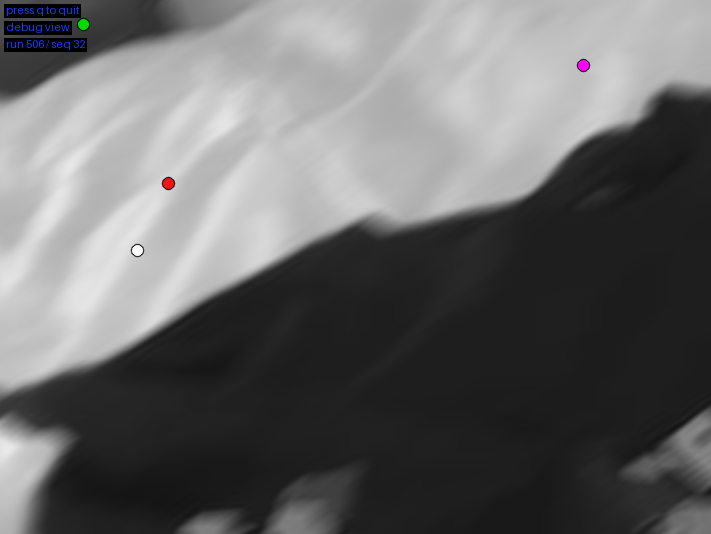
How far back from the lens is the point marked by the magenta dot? 608 millimeters.
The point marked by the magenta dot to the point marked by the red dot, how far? 280 millimeters.
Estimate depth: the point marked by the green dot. 2924 millimeters.
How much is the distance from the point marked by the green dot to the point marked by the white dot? 2525 millimeters.
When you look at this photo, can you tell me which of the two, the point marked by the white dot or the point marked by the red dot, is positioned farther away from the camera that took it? The point marked by the red dot.
